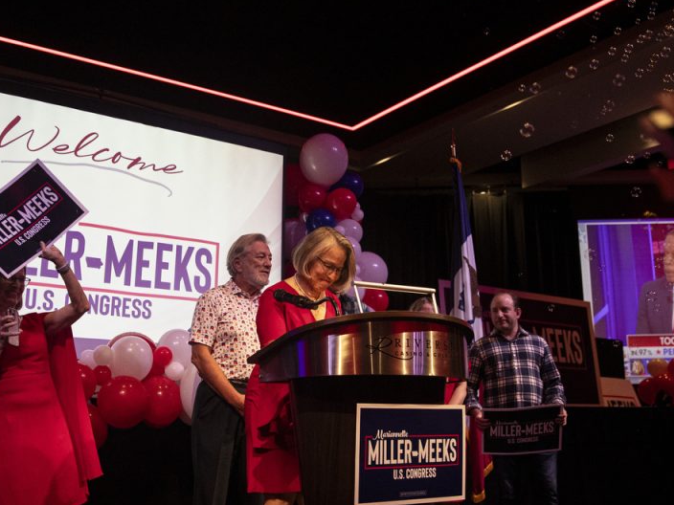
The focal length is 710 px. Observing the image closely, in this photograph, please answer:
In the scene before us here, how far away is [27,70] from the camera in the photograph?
6157 millimetres

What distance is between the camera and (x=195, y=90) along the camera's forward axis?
6715mm

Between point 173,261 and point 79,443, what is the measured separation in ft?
9.20

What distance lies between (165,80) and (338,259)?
14.9ft

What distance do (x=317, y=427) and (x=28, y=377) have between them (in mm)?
1411

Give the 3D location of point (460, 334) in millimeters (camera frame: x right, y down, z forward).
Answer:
(353, 236, 2079)

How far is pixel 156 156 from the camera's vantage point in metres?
5.66

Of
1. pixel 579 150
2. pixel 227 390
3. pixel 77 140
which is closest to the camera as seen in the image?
pixel 227 390

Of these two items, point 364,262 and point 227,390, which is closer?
point 227,390

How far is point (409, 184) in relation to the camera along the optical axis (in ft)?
33.1

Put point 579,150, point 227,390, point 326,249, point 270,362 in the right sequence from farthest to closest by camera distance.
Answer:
point 579,150 > point 227,390 > point 326,249 > point 270,362

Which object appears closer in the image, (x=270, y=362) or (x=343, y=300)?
(x=270, y=362)

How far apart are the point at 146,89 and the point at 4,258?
4310 millimetres

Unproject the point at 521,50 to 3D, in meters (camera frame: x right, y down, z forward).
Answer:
(1.61, -1.78, 6.54)

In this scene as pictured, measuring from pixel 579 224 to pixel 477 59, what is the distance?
4468mm

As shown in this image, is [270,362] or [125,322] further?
[125,322]

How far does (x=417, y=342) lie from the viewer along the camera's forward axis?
1.94 m

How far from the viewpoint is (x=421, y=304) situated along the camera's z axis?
13.7ft

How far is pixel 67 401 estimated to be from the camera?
287 cm

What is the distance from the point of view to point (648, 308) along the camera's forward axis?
10.0m

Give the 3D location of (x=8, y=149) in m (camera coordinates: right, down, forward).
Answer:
(-2.38, -0.75, 5.01)

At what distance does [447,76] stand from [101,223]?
3.60 meters

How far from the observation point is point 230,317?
3.37 meters
